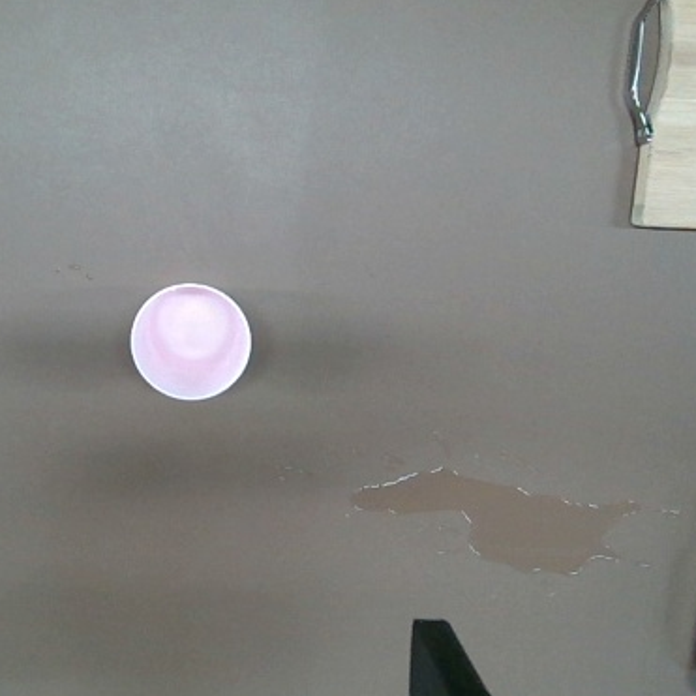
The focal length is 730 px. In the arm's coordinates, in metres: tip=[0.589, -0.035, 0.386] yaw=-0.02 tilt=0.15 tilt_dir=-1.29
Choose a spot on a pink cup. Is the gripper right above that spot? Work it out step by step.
Pink cup: pixel (192, 338)
Going straight down, the gripper lands at: (207, 326)
Gap right in the picture: about -0.011 m
Gap up in the picture: about -0.009 m
Picture right, in the arm's axes = (cos(yaw), sin(yaw)) = (cos(-0.02), sin(-0.02)) = (1.000, -0.020)
Picture up, in the arm's axes = (-sin(yaw), cos(yaw)) = (0.020, 1.000)
Move = gap right * picture right + gap up * picture up = -0.011 * (1.000, -0.020) + (-0.009) * (0.020, 1.000) = (-0.011, -0.009) m
New position = tip + move = (0.589, -0.035) + (-0.011, -0.009) = (0.578, -0.044) m
Length of the move = sqrt((-0.011)^2 + (-0.009)^2) = 0.014 m
Lined up (within 0.02 m)? 0.014 < 0.02, so yes
